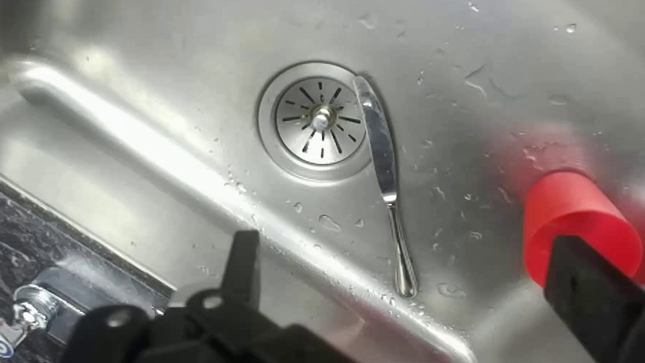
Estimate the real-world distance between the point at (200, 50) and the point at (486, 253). 0.319 meters
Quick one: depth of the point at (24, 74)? 0.464 meters
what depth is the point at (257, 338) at 0.096 meters
